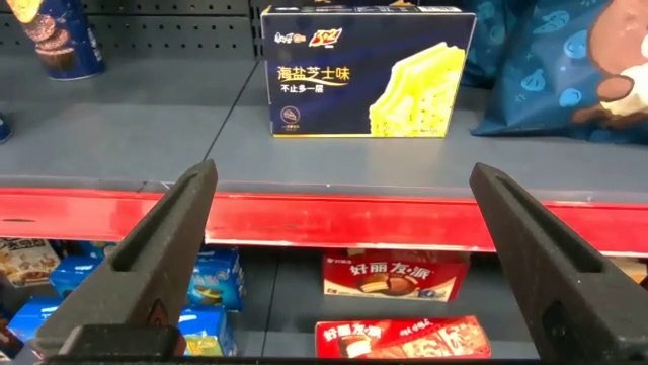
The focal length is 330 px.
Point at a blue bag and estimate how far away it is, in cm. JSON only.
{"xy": [570, 91], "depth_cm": 26.5}
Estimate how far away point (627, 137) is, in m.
0.294
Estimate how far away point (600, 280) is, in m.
0.074
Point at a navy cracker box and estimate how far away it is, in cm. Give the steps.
Pixel: (366, 61)
Edges: (266, 71), (461, 71)
Apparent size = 461 - 266 = 195 px
Physical size ~ 16.4 cm
Distance from the camera = focal length * physical size / apparent size = 330 * 16.4 / 195 = 27.8 cm
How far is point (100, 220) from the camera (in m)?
0.258
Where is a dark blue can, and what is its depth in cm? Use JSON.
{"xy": [53, 19], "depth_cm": 37.2}
